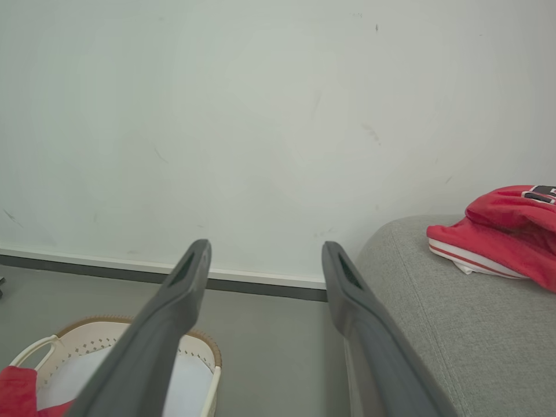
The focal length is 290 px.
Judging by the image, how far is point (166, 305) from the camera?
7.6 cm

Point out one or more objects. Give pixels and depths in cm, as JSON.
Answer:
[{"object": "jersey", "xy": [542, 242], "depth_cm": 27.2}, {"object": "seat", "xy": [479, 336], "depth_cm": 24.3}]

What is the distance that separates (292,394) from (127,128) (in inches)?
24.57

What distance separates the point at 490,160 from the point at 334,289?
592 mm

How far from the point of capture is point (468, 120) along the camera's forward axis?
1.654 ft

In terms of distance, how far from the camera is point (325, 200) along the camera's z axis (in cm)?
60.3

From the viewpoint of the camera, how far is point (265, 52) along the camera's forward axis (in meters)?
0.495

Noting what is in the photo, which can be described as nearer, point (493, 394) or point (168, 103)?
point (493, 394)

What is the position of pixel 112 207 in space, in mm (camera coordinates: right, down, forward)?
(-405, -3, 673)

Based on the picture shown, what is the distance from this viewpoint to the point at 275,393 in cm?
50.9

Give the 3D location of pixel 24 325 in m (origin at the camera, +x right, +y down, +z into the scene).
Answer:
(-0.611, 0.280, 0.617)

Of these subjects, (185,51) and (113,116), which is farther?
(113,116)

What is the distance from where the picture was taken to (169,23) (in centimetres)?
48.9

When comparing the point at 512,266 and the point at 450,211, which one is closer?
the point at 512,266

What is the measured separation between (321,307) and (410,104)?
1.612 feet

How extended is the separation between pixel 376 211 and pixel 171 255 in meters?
0.510

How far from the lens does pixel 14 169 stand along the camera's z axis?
2.155 feet

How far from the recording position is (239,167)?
59.2cm
